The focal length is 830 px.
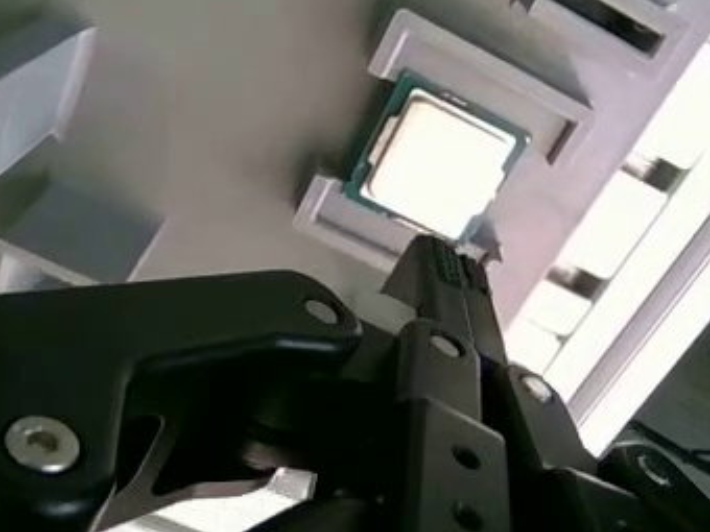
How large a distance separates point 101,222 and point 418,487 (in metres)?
0.172

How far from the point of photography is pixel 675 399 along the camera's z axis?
128.3 cm

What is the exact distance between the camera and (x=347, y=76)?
0.224 metres

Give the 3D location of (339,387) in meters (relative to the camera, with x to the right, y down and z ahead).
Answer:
(-0.002, 0.016, 0.110)

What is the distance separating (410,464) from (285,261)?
0.545ft

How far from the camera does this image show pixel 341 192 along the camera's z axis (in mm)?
227

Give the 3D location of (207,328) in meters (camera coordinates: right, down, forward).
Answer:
(-0.018, 0.008, 0.101)

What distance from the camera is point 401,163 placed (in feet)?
0.721

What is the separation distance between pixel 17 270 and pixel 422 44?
119mm

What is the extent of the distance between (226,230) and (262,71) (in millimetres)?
48

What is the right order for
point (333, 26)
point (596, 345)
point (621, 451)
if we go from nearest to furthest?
point (621, 451) < point (333, 26) < point (596, 345)

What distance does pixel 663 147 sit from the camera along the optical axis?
0.234m

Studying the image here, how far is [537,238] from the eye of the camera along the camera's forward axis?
0.242 m

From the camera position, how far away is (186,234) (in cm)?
24.7

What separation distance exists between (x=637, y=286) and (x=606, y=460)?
147 millimetres

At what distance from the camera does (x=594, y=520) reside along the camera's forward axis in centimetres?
9.0

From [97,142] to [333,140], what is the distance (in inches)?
2.60

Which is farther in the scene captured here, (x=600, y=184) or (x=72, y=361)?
(x=600, y=184)

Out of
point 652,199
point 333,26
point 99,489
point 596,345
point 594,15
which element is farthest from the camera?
point 596,345

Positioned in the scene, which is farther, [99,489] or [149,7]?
[149,7]

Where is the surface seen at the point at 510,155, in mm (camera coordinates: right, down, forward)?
(41, -29, 218)

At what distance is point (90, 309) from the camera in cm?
9.5
